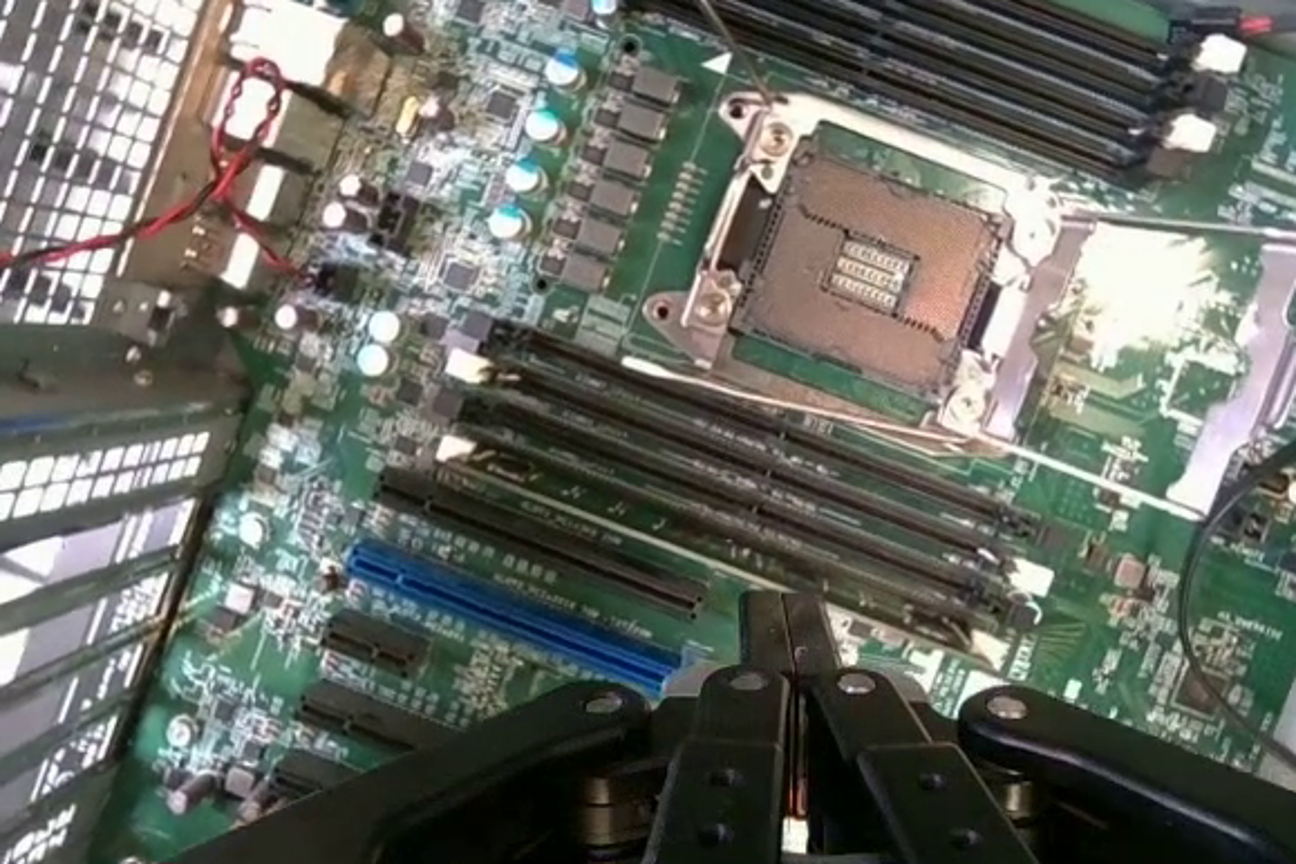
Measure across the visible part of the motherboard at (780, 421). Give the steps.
Physical size ≈ 23.9 cm
Opposite edges: (232, 336), (1219, 489)
Apparent size = √((1219 - 232)² + (489 - 336)²) = 999 px
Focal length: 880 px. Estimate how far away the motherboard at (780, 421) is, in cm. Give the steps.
Depth = focal length × physical size / apparent size = 880 × 23.9 / 999 = 21.1 cm
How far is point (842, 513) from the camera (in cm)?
22.9
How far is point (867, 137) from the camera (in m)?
0.229
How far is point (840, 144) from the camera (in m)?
0.229
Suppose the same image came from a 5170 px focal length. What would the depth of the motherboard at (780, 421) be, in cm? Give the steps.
Depth = focal length × physical size / apparent size = 5170 × 23.9 / 999 = 123.7 cm
